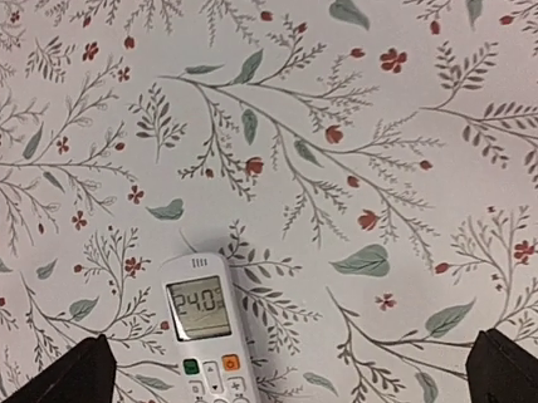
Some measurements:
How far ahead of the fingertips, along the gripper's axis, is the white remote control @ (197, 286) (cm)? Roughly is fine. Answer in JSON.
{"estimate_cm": 12}

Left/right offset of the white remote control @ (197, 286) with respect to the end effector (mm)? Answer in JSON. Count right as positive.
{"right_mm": -52}

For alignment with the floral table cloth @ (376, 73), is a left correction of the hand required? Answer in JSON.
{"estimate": false}

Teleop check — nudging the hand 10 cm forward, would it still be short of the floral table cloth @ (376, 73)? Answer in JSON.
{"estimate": true}

